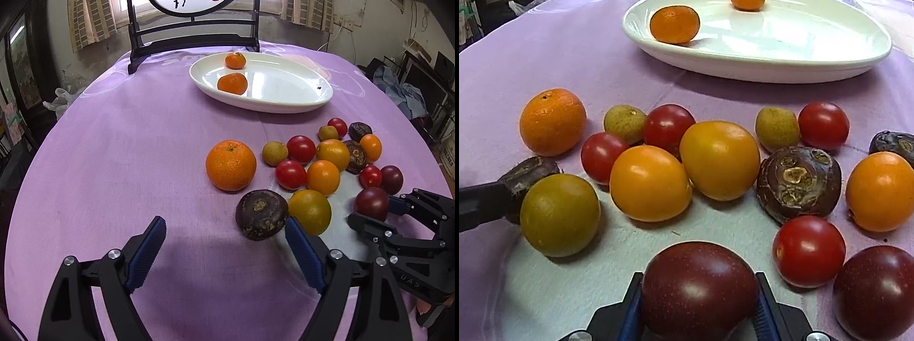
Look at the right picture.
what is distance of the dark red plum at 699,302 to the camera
9.1 cm
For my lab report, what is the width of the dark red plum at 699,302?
3.8 cm
